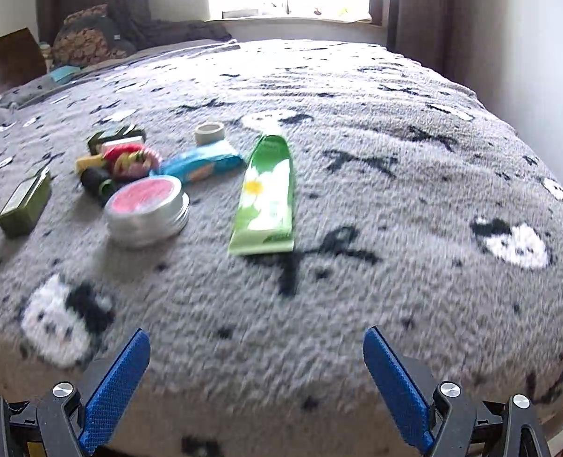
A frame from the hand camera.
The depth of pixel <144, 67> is 0.847 m.
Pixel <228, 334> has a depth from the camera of 0.154 m.
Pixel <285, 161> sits 0.261 m from the camera.
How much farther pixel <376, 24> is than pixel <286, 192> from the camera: 1.118 m.
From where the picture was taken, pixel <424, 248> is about 0.196 m away.
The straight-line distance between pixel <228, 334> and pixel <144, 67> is 1.061 m.
